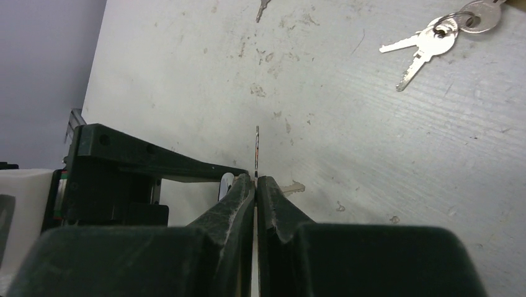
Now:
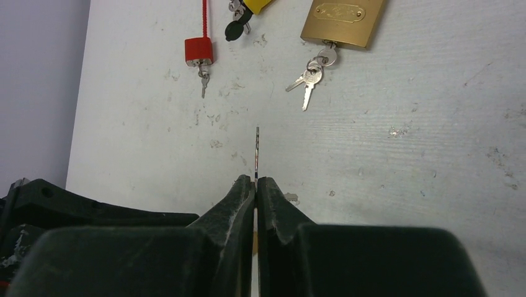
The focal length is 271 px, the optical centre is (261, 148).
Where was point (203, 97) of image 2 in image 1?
[257, 21]
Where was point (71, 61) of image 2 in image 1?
out of view
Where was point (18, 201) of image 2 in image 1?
moved
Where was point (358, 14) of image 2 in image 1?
out of view
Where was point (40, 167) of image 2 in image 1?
[65, 48]
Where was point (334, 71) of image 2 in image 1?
[476, 44]
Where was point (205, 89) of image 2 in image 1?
[263, 10]
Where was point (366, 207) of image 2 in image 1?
hidden
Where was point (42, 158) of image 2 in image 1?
[68, 38]
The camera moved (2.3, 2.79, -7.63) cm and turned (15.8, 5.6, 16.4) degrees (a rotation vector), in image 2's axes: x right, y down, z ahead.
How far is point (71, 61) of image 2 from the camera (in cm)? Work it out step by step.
Match in image 1: out of view, so can't triangulate
Depth ≈ 62.7 cm
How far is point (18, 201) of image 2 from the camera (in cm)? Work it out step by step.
Match in image 1: it moved, so can't triangulate
Depth ≈ 16.4 cm
